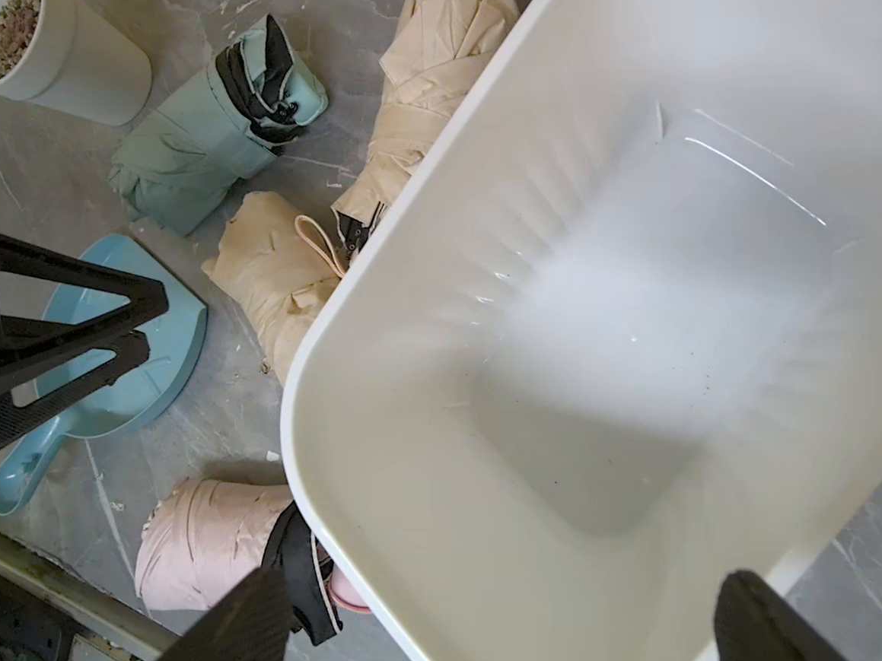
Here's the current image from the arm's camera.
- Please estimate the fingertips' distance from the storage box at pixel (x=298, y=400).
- The gap is 12.3 centimeters.
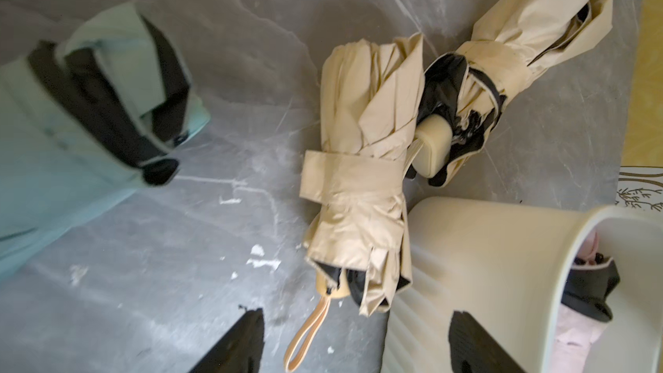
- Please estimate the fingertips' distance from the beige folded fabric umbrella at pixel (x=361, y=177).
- The gap is 8.5 centimeters.
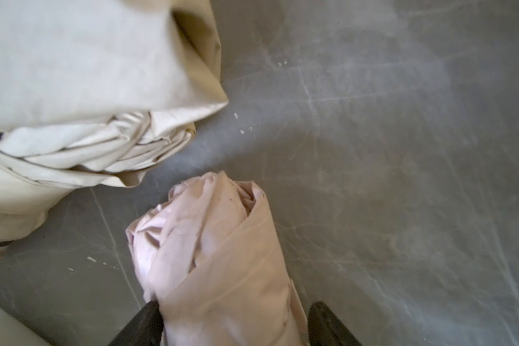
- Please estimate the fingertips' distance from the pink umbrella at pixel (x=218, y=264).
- The gap is 3.1 centimeters.
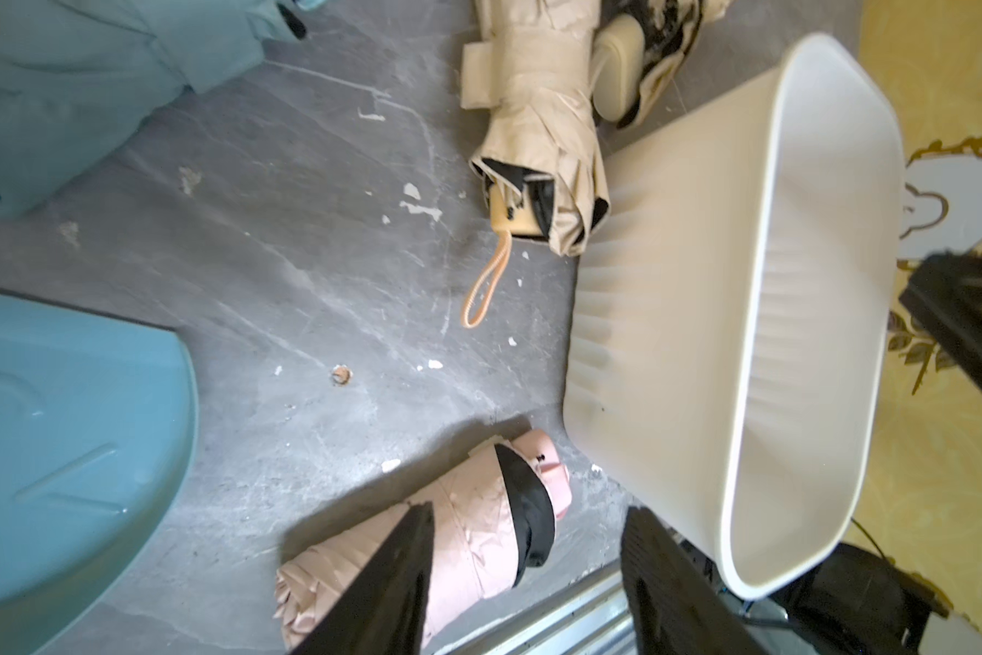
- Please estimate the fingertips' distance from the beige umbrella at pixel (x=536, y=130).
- The gap is 16.5 centimeters.
